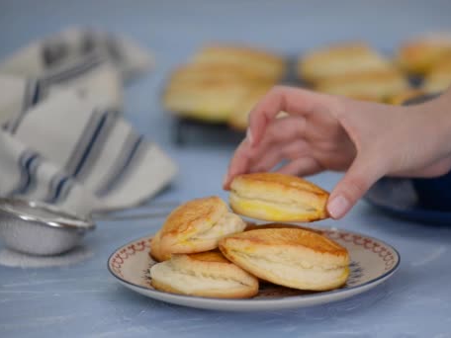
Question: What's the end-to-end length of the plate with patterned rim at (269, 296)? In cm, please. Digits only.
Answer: 17.6

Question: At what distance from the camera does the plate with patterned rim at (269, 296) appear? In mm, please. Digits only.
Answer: 721

